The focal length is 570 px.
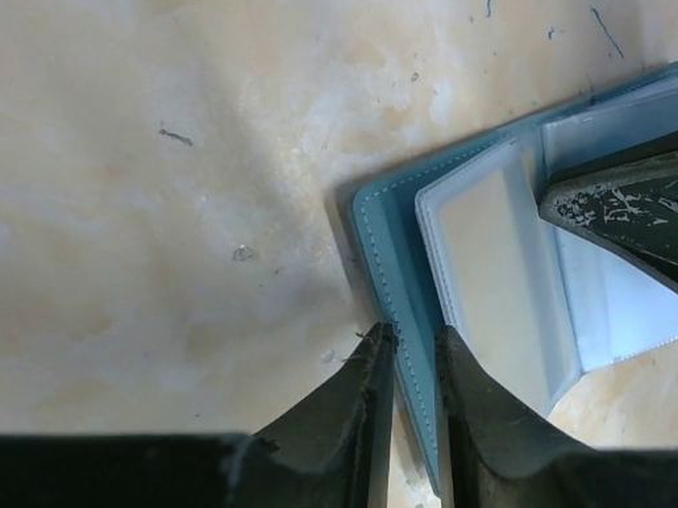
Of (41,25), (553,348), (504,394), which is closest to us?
(504,394)

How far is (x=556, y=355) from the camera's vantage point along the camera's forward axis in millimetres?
195

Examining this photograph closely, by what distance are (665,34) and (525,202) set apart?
0.100 metres

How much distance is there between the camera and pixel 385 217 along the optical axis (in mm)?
156

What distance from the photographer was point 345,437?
0.252 feet

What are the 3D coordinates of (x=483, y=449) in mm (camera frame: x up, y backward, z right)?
(-25, -69, 18)

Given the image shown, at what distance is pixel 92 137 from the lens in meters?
0.126

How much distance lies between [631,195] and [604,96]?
54 mm

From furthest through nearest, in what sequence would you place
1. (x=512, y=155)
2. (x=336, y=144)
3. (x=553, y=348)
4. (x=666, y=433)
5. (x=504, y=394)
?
(x=666, y=433) > (x=553, y=348) > (x=512, y=155) > (x=336, y=144) > (x=504, y=394)

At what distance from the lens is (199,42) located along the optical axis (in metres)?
0.132

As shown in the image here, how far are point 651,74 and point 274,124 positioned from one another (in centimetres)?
15.4

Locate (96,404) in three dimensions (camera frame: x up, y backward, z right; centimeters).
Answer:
(-3.4, -13.5, -5.4)

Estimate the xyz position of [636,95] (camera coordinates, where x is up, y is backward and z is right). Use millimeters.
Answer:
(55, -186, 104)

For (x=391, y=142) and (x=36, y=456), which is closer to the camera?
(x=36, y=456)

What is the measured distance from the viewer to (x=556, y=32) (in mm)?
180

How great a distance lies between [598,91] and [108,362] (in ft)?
0.580

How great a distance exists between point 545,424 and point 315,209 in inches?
3.44

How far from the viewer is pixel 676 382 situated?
9.92 inches

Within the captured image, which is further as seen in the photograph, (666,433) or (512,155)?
(666,433)

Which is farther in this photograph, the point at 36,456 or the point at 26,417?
the point at 26,417

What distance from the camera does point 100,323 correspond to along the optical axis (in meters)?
0.133

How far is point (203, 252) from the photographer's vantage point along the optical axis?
5.53 inches

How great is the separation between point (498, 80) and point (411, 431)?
0.374 ft
